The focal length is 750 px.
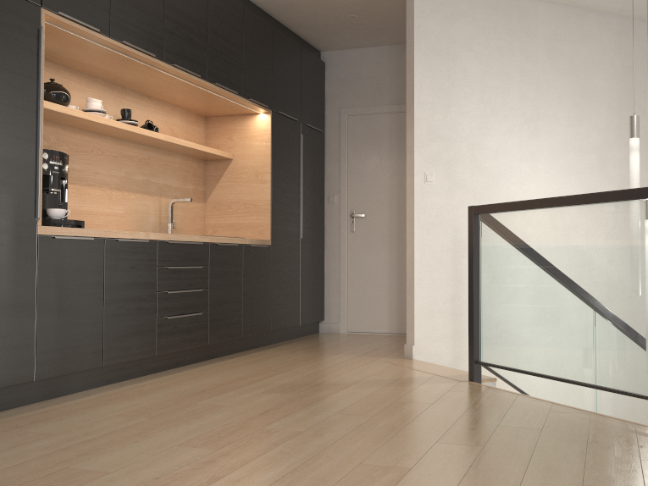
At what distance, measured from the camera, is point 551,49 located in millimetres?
5770

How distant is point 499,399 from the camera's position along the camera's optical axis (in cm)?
372

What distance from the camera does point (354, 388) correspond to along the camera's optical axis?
405cm

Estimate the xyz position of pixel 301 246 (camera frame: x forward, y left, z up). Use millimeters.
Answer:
(6626, 200, -33)

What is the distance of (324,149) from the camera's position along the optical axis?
7167 mm

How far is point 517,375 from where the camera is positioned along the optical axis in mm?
4398

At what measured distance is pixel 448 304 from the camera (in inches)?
210

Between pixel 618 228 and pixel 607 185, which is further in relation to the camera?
pixel 607 185

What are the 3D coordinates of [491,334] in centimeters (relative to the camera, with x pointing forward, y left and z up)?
(413, -93, -51)

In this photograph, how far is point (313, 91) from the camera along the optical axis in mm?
6928

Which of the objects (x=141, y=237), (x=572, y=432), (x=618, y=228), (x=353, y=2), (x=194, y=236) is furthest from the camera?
(x=353, y=2)

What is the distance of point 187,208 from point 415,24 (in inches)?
89.1

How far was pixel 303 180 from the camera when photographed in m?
6.69

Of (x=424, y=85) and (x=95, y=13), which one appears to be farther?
(x=424, y=85)

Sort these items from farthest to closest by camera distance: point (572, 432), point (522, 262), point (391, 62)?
point (391, 62) → point (522, 262) → point (572, 432)

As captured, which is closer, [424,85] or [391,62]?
[424,85]

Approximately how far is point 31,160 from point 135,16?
1.23 meters

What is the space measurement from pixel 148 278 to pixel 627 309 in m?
2.65

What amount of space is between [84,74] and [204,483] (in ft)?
10.8

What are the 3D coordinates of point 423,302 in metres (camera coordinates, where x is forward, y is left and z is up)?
(5.25, -0.69, -0.42)

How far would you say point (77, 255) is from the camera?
386 cm

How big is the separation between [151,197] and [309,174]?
1751 mm

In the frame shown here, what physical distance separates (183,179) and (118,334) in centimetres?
202
